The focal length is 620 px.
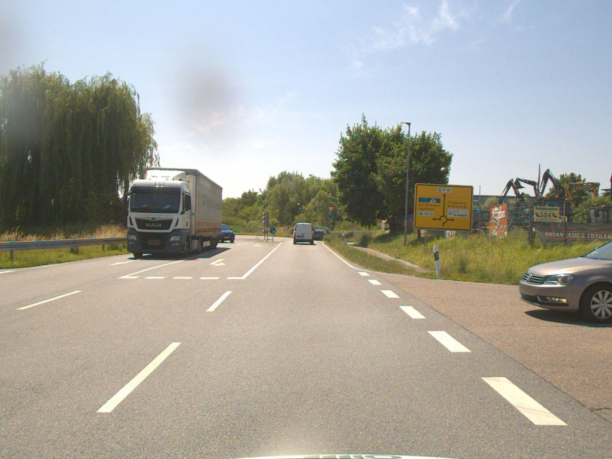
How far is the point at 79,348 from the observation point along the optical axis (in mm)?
7727

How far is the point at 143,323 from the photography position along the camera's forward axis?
9.57 m

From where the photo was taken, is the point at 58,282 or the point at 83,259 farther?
the point at 83,259

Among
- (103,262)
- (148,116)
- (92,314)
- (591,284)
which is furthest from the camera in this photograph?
(148,116)

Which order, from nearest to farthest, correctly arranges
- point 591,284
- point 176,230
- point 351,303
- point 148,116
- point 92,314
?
point 591,284
point 92,314
point 351,303
point 176,230
point 148,116

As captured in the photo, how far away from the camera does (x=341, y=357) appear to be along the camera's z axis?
7156mm

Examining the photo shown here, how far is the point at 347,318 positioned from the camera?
10.2 meters

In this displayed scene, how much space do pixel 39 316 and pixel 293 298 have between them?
490 centimetres

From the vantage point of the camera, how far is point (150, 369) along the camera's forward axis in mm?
6539

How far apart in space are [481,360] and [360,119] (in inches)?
2076

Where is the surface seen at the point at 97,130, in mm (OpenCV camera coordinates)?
(-16990, -7699, 50706)

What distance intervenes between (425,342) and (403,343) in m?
0.31

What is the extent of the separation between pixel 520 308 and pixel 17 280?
498 inches

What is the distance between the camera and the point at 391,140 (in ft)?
186

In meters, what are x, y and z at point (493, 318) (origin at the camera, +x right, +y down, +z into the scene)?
(3.10, 1.41, 10.16)

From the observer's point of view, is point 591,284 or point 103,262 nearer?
point 591,284

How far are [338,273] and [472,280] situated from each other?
4.21 m

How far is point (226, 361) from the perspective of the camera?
7.01 meters

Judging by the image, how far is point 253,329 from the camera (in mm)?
9131

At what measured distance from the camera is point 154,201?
29.9 m

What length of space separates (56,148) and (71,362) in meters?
47.7

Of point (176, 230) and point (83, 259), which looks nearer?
point (83, 259)

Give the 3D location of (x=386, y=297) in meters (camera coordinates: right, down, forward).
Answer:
(1.71, 1.36, 13.02)
